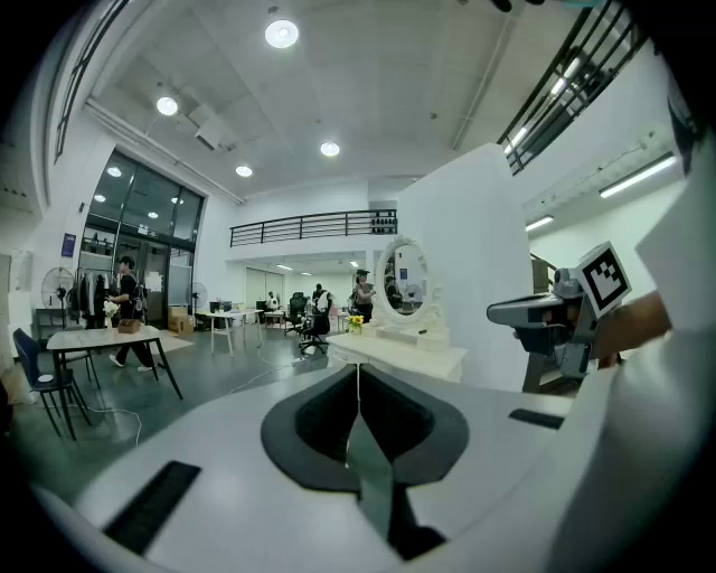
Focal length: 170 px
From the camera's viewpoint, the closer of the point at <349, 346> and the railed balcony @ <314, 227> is the point at <349, 346>.
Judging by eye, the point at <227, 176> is 4.54 meters from the camera.
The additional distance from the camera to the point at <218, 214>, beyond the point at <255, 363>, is 2.54 meters.
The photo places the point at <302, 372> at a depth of 2.19 meters.
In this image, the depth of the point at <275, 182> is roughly 5.31 meters.
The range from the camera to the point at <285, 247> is 5.21 meters.
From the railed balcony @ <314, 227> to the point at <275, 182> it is 2.47 meters.
